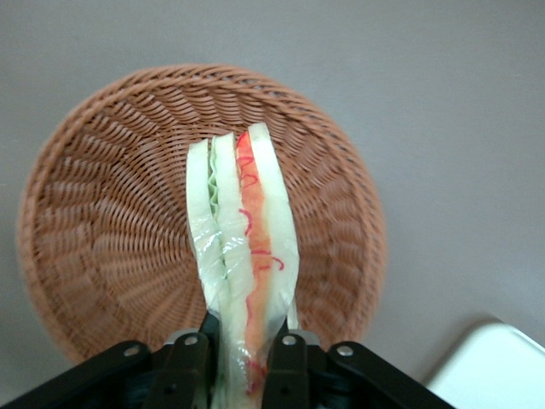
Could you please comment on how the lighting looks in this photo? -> Soft and slightly dim.
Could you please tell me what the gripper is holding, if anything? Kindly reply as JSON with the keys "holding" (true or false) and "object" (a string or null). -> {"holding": true, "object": "sandwich in clear plastic wrap"}
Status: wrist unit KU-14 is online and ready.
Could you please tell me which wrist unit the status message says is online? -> KU-14
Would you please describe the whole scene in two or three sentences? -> A black gripper holds a wrapped, wedge-shaped sandwich with white bread and green and orange-red fillings above a round, reddish-brown woven basket. The basket rests on a plain grey surface. Part of a white object with a rounded corner is visible at the lower right.
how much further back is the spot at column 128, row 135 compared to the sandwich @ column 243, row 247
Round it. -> approximately 13 cm
